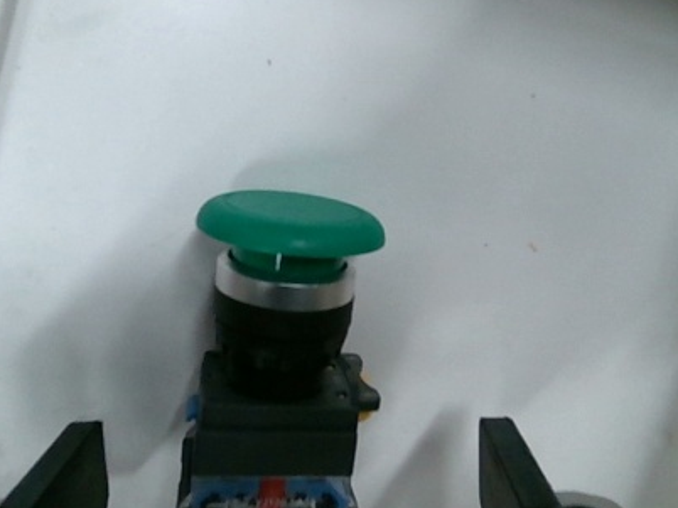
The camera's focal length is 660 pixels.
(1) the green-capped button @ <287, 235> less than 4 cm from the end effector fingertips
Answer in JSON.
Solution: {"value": false}
